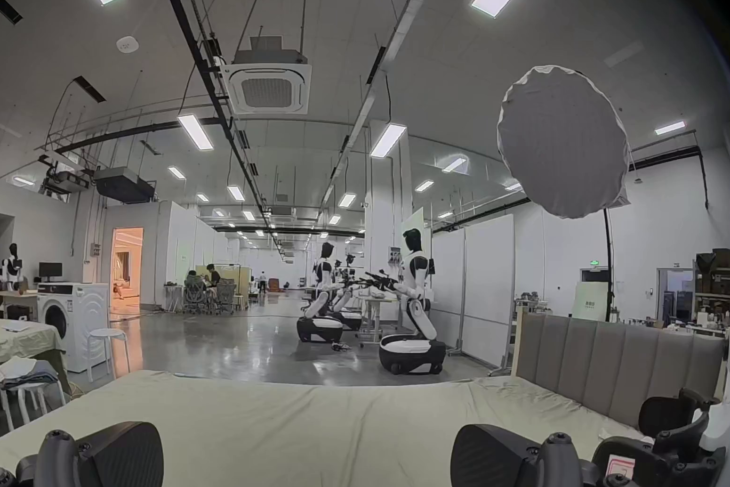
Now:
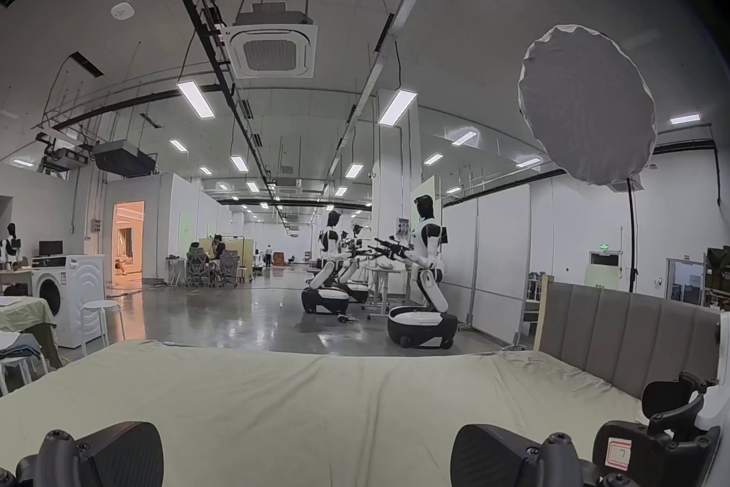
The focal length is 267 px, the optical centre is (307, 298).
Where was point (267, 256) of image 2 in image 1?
[261, 282]
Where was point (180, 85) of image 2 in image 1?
[181, 118]
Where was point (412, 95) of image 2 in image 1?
[402, 128]
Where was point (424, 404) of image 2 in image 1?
[401, 427]
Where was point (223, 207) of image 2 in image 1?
[219, 234]
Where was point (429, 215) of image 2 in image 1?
[417, 248]
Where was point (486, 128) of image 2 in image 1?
[475, 154]
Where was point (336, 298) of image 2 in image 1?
[330, 327]
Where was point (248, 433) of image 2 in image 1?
[256, 450]
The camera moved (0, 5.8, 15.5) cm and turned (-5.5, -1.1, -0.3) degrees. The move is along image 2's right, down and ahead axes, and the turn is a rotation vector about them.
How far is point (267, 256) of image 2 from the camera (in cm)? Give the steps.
Same point in image 1: (261, 282)
Lens distortion: small
Without the rotation = (261, 282) rotated by (5.5, 1.1, 0.3) degrees = (266, 256)
Parallax in x = 266 - 267 = -1 px, too small to triangulate
Depth by eye ~ 797.9 cm
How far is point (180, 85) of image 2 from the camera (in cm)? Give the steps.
Same point in image 1: (181, 118)
Lens distortion: too large to triangulate
Depth by eye ~ 289.5 cm
